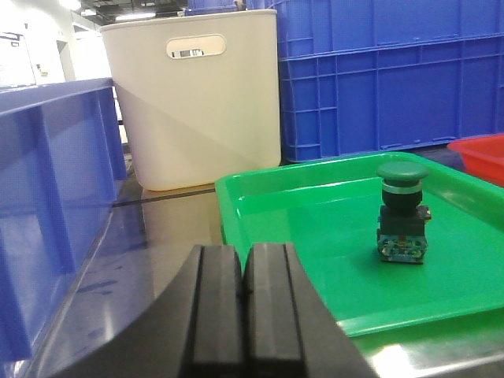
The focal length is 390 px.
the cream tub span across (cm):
22.2
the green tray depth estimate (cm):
47.2
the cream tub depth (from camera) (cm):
52.4
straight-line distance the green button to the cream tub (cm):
31.9
